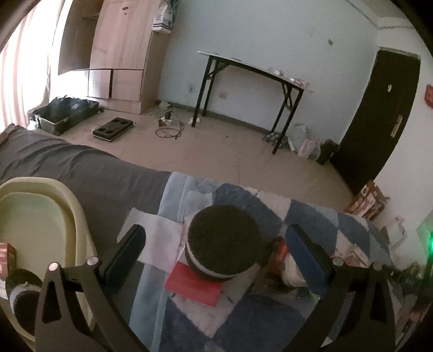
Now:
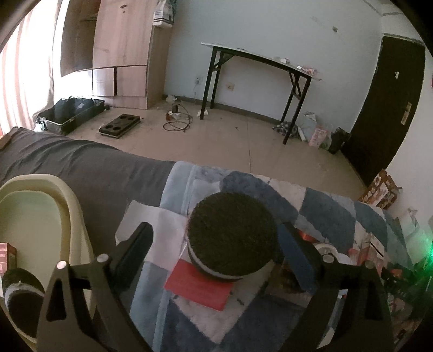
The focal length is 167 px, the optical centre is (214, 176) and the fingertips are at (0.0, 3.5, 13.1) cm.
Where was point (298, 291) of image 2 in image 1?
[283, 291]
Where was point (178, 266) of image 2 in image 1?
[176, 268]
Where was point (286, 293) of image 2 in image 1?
[271, 292]
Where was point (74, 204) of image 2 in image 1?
[77, 209]
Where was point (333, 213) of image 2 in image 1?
[316, 223]
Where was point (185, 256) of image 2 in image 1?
[182, 259]
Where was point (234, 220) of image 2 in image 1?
[225, 228]
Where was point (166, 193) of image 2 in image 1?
[163, 202]
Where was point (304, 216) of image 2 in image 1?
[288, 225]
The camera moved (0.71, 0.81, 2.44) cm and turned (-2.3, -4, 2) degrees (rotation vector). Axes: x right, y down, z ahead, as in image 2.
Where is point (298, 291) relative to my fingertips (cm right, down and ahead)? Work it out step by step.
In image 1: (283, 291)
Lens distortion: too large to triangulate
Depth ≈ 13.8 cm
Right of the camera ≈ 9.5 cm
Down from the camera ≈ 13.1 cm
From the fingertips = (right, down, depth) - fingertips = (9.5, 13.1, 13.8) - (0.0, 3.5, 13.1) = (9.5, 9.6, 0.7) cm
Between the fingers? no
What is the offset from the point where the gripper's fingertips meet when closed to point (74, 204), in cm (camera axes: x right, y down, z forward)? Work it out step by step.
In image 1: (77, 209)
Lens distortion: too large to triangulate
Depth ≈ 14.9 cm
Right of the camera ≈ -17.4 cm
Down from the camera ≈ 3.5 cm
From the fingertips = (right, down, depth) - fingertips = (-17.4, 3.5, 14.9) - (0.0, 3.5, 13.1) = (-17.4, 0.0, 1.8) cm
Between the fingers? no
